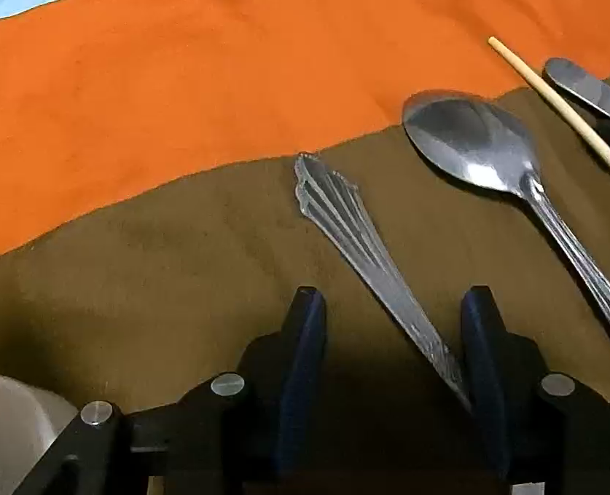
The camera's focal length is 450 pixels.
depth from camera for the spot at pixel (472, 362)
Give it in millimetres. 96 mm.
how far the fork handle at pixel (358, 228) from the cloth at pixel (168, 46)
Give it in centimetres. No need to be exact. Estimated: 12 cm.
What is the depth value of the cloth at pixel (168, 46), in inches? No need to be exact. 7 in or so.
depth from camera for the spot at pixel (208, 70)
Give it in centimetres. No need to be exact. Its depth is about 17 cm.
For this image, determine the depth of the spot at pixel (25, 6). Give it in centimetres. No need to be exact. The camera is 20 cm from the spot at pixel (25, 6).
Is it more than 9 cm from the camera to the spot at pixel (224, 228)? yes
